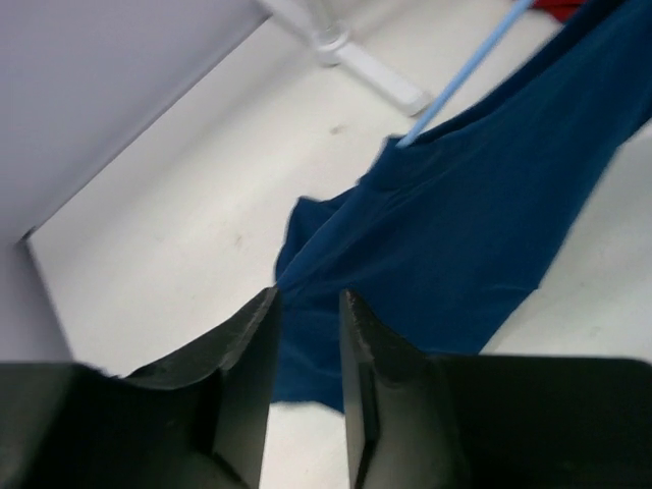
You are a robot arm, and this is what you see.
How far back from the lens is the point at column 25, row 87? -> Maybe 53.1 centimeters.
How far does the point at column 170, row 83 lie from the point of view of this shot? -> Depth: 64.7 centimeters.
dist the point at column 511, row 28 to the point at column 170, row 83? -> Just about 50.9 centimeters.
Judging by depth only, is the point at column 395, row 341 nearer to the viewer than the point at column 279, row 139? True or false? -> True
depth of the point at column 72, row 460 -> Its depth is about 3.4 centimeters.
Between the point at column 315, row 159 and the point at column 279, row 139, how far is it? -> 6.8 centimeters or so.
Range to the point at column 315, row 159? -> Roughly 52.4 centimeters from the viewpoint.
What distance is the point at column 511, row 28 from the camera at? -> 48.9 centimeters or so.
